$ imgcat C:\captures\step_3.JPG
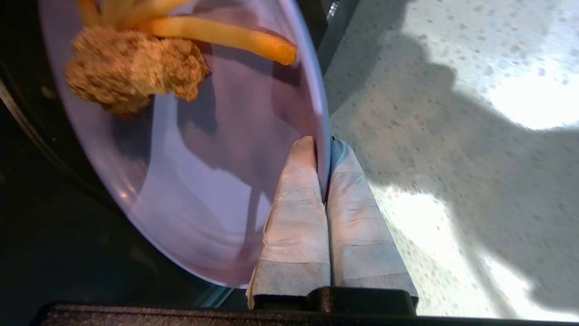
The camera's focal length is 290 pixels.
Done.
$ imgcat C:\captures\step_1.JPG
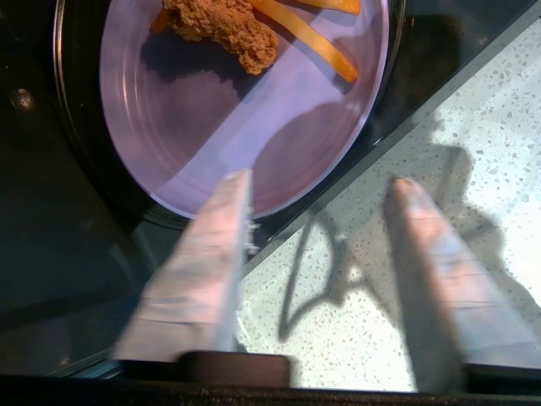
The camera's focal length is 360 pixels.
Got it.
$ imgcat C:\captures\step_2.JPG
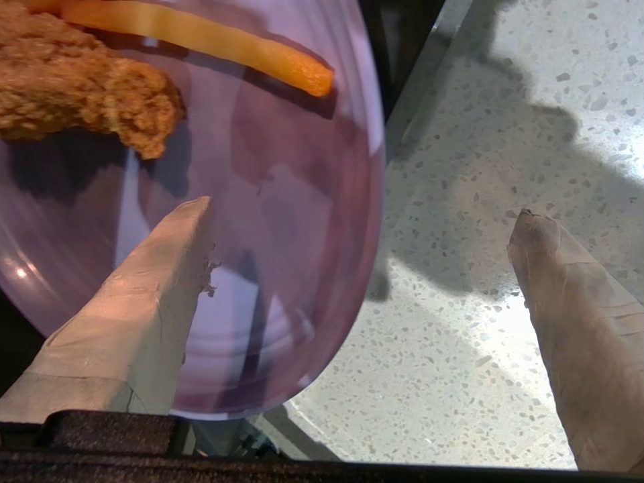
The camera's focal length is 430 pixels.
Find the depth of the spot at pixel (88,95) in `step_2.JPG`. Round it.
13 centimeters.
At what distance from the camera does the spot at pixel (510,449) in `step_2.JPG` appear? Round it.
21 centimeters.
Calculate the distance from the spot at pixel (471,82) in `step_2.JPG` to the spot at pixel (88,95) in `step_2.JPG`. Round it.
13 centimeters.
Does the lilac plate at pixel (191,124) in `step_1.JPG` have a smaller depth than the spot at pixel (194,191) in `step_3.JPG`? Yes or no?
No.
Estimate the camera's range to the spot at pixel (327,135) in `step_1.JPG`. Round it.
21 centimeters.
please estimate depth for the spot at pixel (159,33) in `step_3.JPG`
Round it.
15 centimeters.
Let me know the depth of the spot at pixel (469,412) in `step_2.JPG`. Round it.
21 centimeters.
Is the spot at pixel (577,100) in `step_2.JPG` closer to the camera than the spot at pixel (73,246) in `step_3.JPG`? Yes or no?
Yes.
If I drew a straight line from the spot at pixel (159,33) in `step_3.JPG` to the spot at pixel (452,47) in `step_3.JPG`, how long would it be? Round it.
15 centimeters.
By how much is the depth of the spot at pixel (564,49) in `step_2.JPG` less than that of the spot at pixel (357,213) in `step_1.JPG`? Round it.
12 centimeters.
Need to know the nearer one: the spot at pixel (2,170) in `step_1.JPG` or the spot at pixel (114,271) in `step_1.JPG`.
The spot at pixel (2,170) in `step_1.JPG`.
